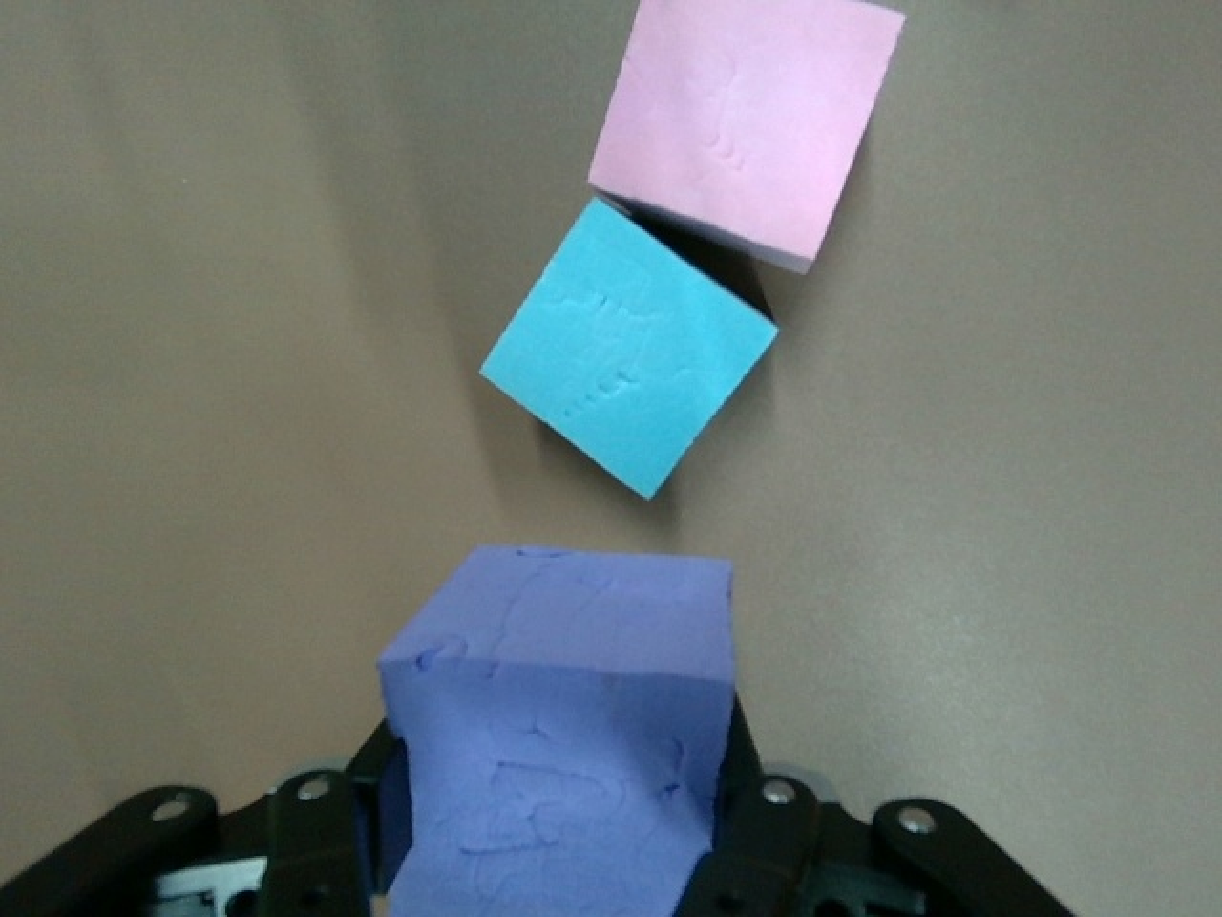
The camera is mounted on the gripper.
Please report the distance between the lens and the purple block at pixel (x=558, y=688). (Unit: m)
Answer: 0.122 m or so.
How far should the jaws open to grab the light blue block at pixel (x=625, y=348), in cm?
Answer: Best guess: 5.9 cm.
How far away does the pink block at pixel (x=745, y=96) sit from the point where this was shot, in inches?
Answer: Maybe 7.1 in.
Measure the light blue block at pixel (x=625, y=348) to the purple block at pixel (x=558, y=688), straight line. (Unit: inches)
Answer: I'd say 4.2 in.
